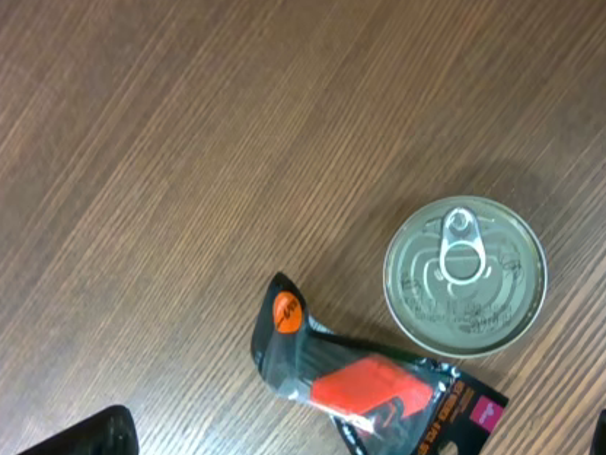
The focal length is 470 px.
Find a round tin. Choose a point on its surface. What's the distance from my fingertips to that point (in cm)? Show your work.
Where the fingertips would meet: pixel (363, 430), depth ≈ 9.5 cm
Round tin: pixel (463, 258), depth ≈ 22.8 cm
Ahead = object depth − fingertip depth = 22.8 − 9.5 = 13.3 cm
Right of the fingertips ≈ 4.8 cm
Down from the fingertips ≈ -3.4 cm
Total distance = √(ahead² + right² + down²) = √(13.3² + 4.8² + (-3.4)²) = 14.5 cm
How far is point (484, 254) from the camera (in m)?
0.227
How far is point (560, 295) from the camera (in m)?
0.248
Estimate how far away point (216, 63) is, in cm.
27.8
